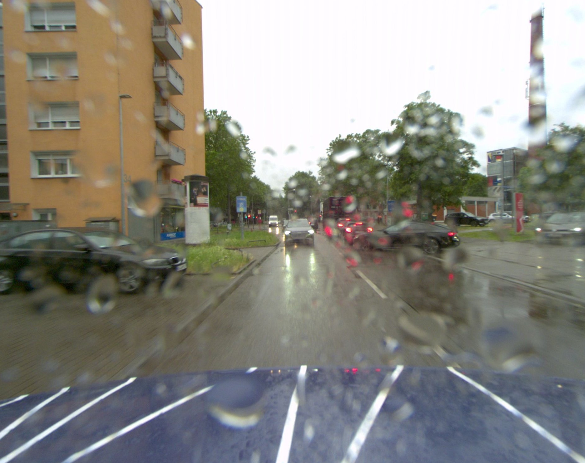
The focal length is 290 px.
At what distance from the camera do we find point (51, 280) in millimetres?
6238

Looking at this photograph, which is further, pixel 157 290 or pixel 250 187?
pixel 250 187

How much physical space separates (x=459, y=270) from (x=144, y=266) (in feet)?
29.1

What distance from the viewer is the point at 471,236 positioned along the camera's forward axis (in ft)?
62.3

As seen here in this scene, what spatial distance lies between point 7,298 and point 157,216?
14.5 m

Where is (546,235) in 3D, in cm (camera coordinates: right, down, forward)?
(1109, 16, 1197)

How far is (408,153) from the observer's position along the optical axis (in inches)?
615

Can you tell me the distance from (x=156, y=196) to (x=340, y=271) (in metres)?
16.1

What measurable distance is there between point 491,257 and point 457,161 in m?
7.02

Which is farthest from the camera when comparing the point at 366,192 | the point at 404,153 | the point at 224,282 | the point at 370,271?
the point at 366,192

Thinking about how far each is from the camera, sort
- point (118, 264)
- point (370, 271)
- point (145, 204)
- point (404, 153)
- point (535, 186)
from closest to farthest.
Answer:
point (118, 264), point (370, 271), point (404, 153), point (145, 204), point (535, 186)

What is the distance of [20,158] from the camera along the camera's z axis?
55.1 ft

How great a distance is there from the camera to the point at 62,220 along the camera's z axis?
16851mm

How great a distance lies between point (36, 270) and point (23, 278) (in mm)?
311

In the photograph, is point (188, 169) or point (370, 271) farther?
point (188, 169)

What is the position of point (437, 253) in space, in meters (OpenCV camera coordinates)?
(6.04, 0.88, 11.61)

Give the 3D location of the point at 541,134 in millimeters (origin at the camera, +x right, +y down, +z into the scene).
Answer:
(56932, -22054, 61875)

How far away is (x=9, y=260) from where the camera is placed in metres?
6.28

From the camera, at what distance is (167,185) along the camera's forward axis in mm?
22428

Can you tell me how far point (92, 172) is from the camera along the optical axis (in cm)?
1662

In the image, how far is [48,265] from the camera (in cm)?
623

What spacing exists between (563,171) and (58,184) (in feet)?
120

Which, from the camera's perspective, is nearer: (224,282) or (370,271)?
(224,282)
